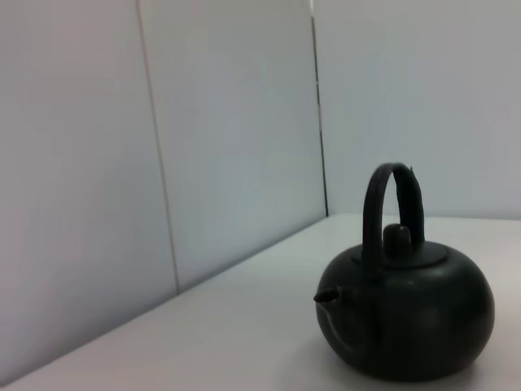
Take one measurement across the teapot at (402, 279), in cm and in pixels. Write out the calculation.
True span ≈ 11.8 cm
Edges: (322, 333), (450, 248)
Apparent span = sqrt((450 - 322)^2 + (333 - 248)^2) = 154 px
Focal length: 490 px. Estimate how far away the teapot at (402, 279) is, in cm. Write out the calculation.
Distance = focal length * true span / apparent span = 490 * 11.8 / 154 = 37.5 cm
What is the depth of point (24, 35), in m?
0.456
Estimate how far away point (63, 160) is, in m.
0.492
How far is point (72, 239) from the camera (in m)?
0.505
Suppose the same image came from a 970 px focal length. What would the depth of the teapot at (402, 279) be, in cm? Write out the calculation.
Distance = focal length * true span / apparent span = 970 * 11.8 / 154 = 74.3 cm
